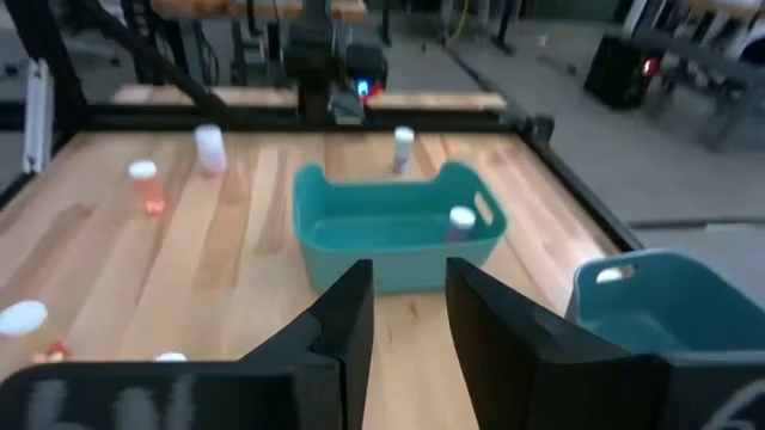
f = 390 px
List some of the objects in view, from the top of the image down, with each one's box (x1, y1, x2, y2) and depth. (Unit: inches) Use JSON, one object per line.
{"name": "black box", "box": [585, 35, 663, 109], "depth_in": 112.9}
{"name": "white-capped bottle", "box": [195, 124, 227, 174], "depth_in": 19.6}
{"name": "white-capped bottle", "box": [393, 127, 415, 174], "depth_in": 21.1}
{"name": "orange bottle", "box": [128, 160, 165, 216], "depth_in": 16.7}
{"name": "teal plastic bin", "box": [293, 162, 507, 294], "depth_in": 18.3}
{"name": "white-capped bottle", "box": [447, 205, 476, 242], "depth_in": 15.5}
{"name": "teal plastic bin", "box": [573, 250, 765, 354], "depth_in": 14.7}
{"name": "orange bottle", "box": [0, 301, 66, 360], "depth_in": 10.6}

